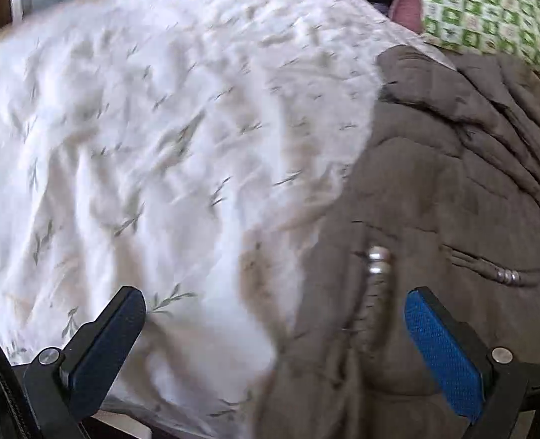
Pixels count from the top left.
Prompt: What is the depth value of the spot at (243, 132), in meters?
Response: The depth is 0.209 m.

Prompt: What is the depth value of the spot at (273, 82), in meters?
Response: The depth is 0.271 m.

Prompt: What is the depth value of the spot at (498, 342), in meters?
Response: The depth is 0.143 m.

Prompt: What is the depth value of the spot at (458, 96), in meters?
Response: The depth is 0.282 m.

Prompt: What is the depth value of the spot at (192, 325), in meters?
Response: The depth is 0.123 m.

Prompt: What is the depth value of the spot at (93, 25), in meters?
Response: The depth is 0.267 m.

